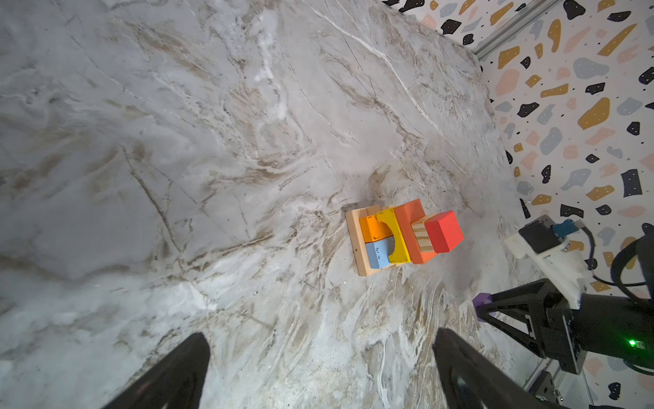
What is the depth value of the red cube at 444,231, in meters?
0.215
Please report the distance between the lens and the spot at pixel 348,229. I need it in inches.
11.2
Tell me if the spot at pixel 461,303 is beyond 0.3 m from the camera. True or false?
true
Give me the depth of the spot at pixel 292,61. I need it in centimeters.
29.6
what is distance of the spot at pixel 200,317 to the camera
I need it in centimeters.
19.1
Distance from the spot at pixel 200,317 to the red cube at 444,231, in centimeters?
22.4
